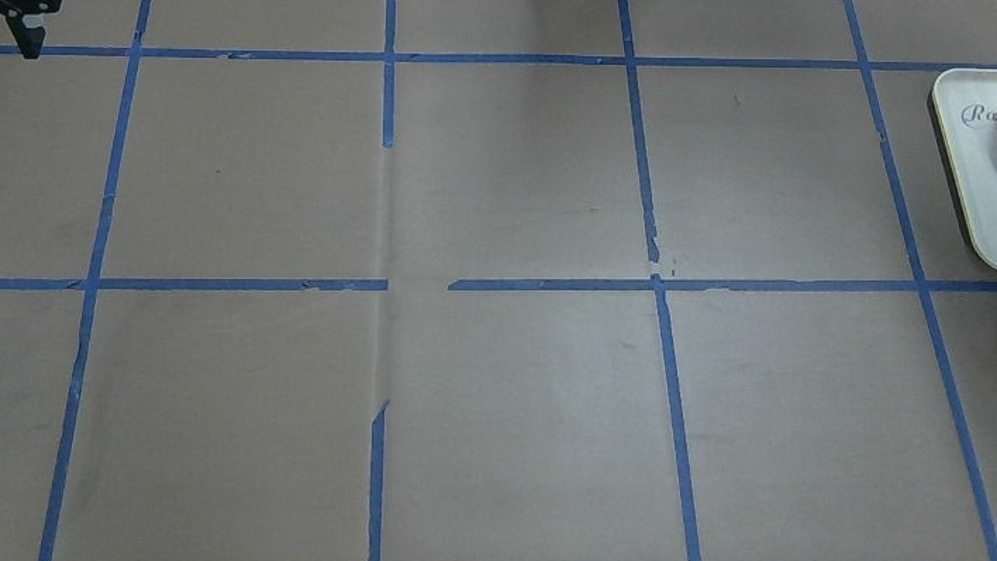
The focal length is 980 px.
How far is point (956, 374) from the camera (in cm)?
83.5
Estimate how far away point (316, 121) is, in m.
0.937
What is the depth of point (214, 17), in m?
0.986
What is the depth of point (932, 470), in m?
0.796
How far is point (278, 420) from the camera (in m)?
0.794
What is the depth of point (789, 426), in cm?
80.9
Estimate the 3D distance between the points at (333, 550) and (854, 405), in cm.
44.2
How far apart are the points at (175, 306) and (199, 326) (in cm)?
2.8
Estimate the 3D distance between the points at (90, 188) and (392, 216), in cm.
27.3
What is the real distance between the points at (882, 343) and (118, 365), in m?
0.646
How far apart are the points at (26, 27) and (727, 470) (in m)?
0.613
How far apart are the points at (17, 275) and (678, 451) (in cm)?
57.4
